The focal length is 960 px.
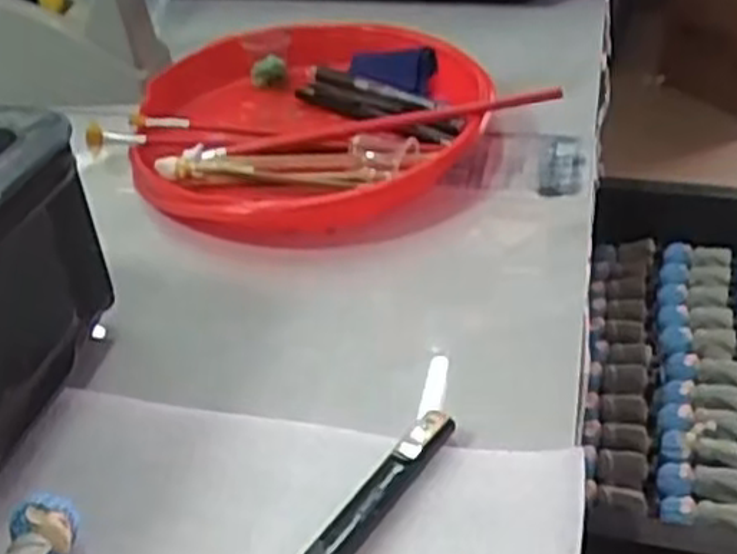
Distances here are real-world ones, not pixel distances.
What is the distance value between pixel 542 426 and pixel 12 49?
1.789ft

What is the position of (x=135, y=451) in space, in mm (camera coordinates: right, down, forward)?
(-107, 80, 436)

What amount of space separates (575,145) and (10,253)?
386mm

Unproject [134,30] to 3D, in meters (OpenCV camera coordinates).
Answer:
(-0.175, -0.184, 0.706)

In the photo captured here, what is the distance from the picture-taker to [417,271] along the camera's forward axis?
55.2 centimetres

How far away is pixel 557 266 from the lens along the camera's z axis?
1.802 feet

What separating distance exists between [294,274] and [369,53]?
0.844 feet

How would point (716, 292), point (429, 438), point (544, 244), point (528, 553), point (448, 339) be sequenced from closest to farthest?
point (528, 553) < point (429, 438) < point (448, 339) < point (544, 244) < point (716, 292)

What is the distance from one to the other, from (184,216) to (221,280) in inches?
2.06

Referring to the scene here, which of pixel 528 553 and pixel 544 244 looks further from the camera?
pixel 544 244

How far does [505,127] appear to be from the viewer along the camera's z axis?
0.657 meters

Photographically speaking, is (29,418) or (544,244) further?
(544,244)

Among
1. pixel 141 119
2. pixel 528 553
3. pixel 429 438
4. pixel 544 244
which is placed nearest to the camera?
pixel 528 553

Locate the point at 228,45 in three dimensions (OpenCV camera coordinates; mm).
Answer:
(-105, -175, 716)

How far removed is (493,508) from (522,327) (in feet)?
0.414

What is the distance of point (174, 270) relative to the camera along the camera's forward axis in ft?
1.840

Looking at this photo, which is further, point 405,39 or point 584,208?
point 405,39

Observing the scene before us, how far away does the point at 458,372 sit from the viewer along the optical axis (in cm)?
46.9

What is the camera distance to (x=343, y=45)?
76.1 cm

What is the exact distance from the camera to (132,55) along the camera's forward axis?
2.324 feet

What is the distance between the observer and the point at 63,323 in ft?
1.581

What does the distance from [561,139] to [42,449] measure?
0.395 metres

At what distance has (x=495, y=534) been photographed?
0.394 m
